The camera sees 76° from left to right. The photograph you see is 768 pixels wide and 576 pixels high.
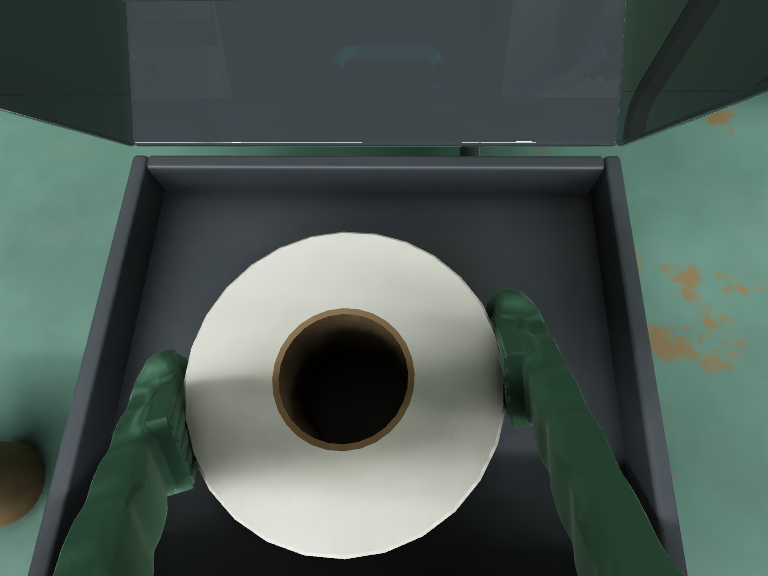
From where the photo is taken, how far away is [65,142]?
1.272 feet

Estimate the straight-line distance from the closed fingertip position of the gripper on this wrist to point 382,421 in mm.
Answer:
55

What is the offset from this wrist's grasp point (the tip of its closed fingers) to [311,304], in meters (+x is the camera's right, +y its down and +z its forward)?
(-0.010, -0.021, -0.015)

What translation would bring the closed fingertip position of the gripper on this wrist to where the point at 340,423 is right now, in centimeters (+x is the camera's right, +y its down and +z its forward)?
(-0.5, 3.4, 4.3)

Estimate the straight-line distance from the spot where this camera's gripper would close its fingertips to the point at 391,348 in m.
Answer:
0.017

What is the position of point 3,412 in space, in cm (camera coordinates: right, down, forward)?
(-24.4, 8.0, 31.4)

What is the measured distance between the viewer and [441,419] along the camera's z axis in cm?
14.5

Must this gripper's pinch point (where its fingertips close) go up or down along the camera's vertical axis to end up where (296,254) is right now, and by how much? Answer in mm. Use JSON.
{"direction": "up", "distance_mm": 37}

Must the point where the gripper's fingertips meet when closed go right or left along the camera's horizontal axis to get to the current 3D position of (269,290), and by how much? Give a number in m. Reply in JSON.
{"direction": "left", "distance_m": 0.024}

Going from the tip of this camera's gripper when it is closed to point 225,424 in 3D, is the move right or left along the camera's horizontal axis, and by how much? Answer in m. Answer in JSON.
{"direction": "left", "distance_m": 0.034}

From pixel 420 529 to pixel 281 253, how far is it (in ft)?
0.313

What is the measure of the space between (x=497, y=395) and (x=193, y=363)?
0.310 ft

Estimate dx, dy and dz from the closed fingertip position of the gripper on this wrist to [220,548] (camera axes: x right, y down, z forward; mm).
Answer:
(-53, 81, 27)

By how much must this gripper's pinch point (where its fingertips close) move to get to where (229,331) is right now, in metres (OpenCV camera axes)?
(-0.036, -0.012, -0.017)

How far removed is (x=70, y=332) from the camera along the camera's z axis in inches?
13.04

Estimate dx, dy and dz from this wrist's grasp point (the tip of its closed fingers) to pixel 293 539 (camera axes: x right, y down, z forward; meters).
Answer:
(-0.011, 0.044, -0.039)

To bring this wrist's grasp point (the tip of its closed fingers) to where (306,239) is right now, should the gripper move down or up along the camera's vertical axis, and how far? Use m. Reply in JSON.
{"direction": "up", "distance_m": 0.043}

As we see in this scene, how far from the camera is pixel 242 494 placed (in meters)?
0.140

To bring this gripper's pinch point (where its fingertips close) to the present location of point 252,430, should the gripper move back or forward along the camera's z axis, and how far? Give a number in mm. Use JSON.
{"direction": "back", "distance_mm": 28}

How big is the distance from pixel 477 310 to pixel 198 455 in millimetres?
95
